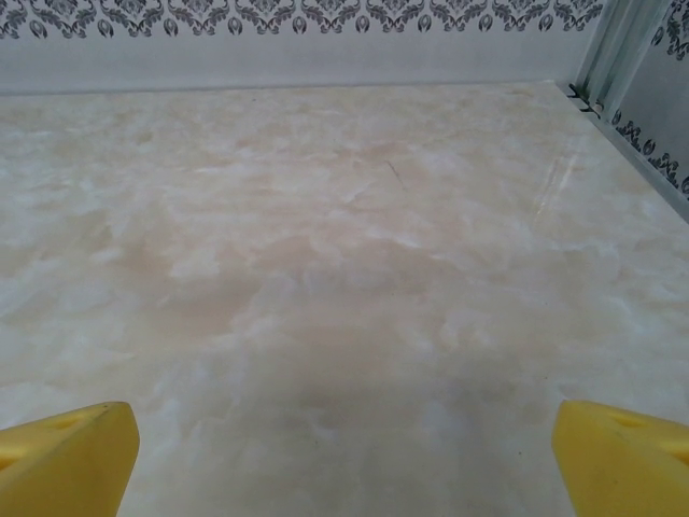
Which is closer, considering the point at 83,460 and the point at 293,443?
the point at 83,460

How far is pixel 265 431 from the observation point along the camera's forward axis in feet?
0.57

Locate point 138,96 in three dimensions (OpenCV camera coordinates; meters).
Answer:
(-0.186, -0.151, 0.379)

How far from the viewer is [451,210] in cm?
27.6

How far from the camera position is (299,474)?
0.16 meters

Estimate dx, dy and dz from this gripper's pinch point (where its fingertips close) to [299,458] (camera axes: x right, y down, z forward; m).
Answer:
(-0.018, 0.042, 0.074)

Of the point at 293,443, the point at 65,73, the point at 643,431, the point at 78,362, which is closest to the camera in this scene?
the point at 643,431

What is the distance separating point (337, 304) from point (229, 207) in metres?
0.10

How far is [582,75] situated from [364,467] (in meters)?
0.46

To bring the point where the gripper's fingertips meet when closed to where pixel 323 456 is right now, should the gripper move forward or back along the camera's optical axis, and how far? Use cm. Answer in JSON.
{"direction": "forward", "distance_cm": 7.5}

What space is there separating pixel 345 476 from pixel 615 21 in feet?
1.56

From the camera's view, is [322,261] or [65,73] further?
[65,73]

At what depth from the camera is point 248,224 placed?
10.34 inches

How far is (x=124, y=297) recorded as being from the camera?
0.730 ft

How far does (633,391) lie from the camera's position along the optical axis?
189 mm

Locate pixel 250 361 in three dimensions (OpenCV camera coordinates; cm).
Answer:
(-4.4, 4.6, 19.7)

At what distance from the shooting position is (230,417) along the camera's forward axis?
0.587 ft

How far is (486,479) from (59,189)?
310 millimetres

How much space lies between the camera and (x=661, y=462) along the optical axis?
0.211 feet

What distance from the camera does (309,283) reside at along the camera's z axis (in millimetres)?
231

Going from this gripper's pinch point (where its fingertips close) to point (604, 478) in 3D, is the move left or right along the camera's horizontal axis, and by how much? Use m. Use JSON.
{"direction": "right", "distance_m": 0.047}

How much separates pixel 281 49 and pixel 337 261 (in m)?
0.27

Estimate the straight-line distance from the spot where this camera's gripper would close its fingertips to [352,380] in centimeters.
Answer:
10.0

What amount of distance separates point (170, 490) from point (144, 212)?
174 mm

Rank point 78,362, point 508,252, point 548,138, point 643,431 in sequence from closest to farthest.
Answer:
1. point 643,431
2. point 78,362
3. point 508,252
4. point 548,138

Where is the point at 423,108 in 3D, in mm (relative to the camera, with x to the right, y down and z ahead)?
(69, -136, 370)

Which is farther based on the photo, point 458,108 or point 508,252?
point 458,108
